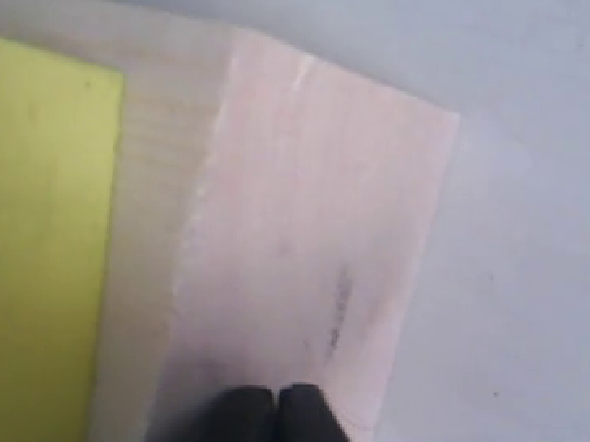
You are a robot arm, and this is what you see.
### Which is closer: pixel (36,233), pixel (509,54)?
pixel (36,233)

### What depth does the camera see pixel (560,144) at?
15.5 centimetres

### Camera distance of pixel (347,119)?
12.1 centimetres

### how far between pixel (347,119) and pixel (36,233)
5.0 centimetres

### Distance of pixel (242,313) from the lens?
11.2 centimetres

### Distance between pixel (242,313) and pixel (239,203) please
1.7 centimetres

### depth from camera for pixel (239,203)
10.3 centimetres

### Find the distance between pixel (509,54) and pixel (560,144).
2.1 centimetres

